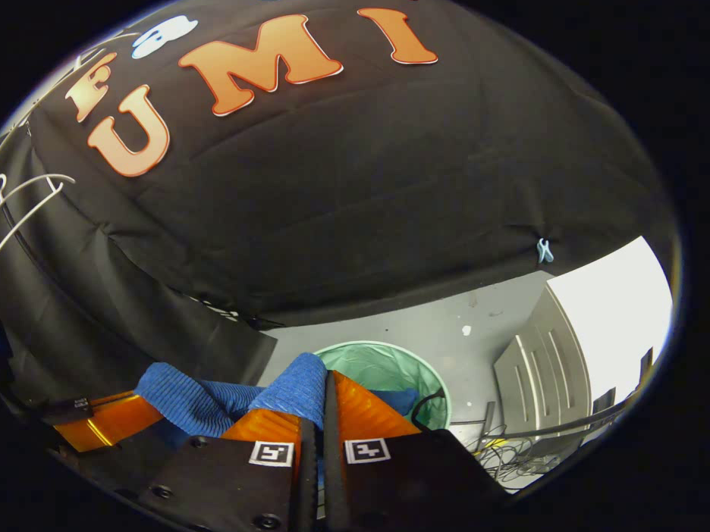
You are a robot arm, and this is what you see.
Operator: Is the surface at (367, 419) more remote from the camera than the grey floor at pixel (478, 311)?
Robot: no
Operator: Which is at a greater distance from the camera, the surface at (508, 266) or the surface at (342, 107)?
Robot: the surface at (508, 266)
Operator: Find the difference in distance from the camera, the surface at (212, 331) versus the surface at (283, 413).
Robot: 89.2 cm
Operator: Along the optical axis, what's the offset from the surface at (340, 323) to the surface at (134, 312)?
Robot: -75.1 cm
